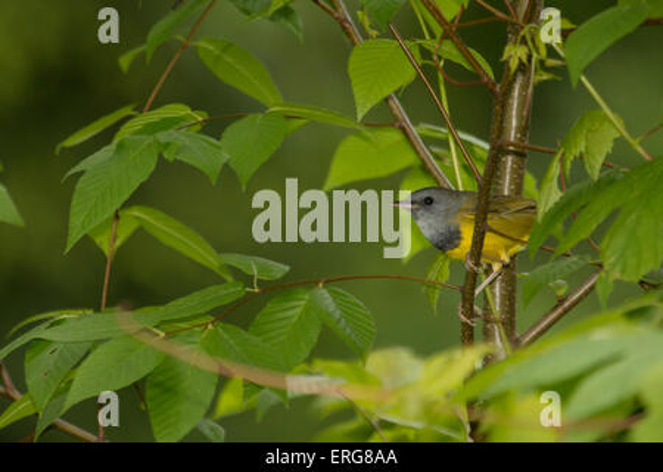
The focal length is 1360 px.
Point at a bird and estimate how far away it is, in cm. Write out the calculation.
Location: (460, 224)
Edge pixels: (395, 205), (528, 236)
Size in pixels = √((528 - 395)² + (236 - 205)²) = 137 px
True size ≈ 11.3 cm
Distance = focal length × true size / size in pixels = 1360 × 11.3 / 137 = 112.2 cm
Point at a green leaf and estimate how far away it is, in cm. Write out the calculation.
Location: (109, 185)
Edge pixels: (65, 251), (151, 137)
Size in pixels = √((151 - 65)² + (251 - 137)²) = 143 px
True size ≈ 9.4 cm
Distance = focal length × true size / size in pixels = 1360 × 9.4 / 143 = 89.4 cm
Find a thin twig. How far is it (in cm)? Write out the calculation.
Location: (310, 280)
Edge pixels: (165, 334), (457, 286)
Size in pixels = √((457 - 165)² + (334 - 286)²) = 296 px
True size ≈ 19.0 cm
Distance = focal length × true size / size in pixels = 1360 × 19.0 / 296 = 87.3 cm
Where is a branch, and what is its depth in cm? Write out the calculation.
Location: (438, 103)
Edge pixels: (391, 24), (481, 180)
Size in pixels = √((481 - 391)² + (180 - 24)²) = 180 px
True size ≈ 12.2 cm
Distance = focal length × true size / size in pixels = 1360 × 12.2 / 180 = 92.2 cm
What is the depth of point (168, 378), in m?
0.847
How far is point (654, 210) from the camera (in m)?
0.783
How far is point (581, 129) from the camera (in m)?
0.808
